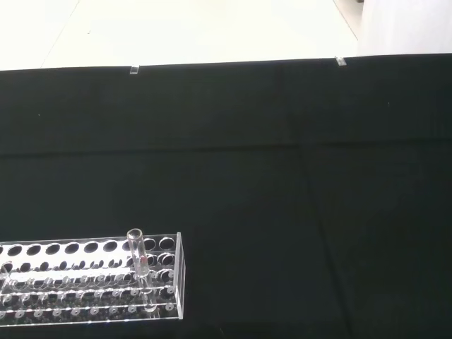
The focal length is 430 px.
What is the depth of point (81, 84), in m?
0.979
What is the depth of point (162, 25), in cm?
254.2
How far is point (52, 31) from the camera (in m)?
2.415
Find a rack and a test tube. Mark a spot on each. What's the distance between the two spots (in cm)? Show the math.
Rack: pixel (63, 283), depth ≈ 53.5 cm
Test tube: pixel (138, 256), depth ≈ 48.7 cm
Gap across the image ≈ 10.9 cm
Depth gap = 53.5 - 48.7 = 4.8 cm
Straight-line distance = sqrt(gap across the image^2 + depth gap^2) = sqrt(10.9^2 + 4.8^2) = 11.9 cm
